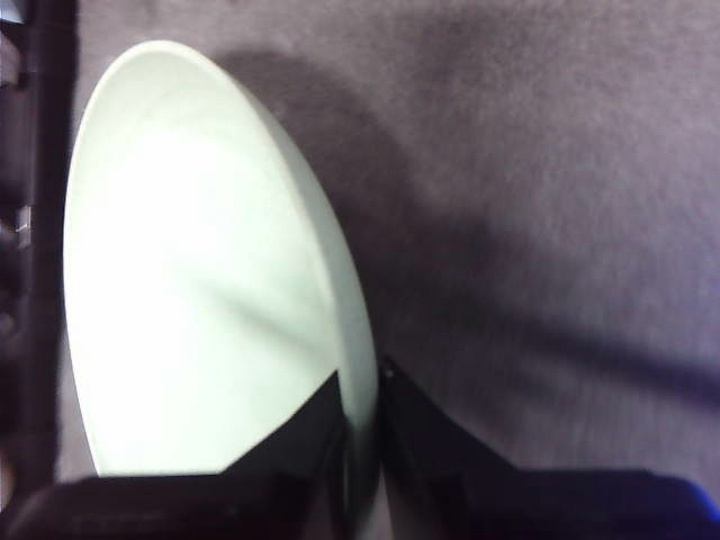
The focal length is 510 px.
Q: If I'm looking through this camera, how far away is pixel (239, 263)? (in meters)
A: 0.185 m
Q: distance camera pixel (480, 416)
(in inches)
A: 6.2 in
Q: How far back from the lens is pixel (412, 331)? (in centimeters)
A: 16.9 cm
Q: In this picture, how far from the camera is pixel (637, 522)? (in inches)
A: 2.1 in
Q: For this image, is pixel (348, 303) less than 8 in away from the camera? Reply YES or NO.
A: YES
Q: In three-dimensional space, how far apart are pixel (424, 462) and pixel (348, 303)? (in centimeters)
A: 3.6 cm
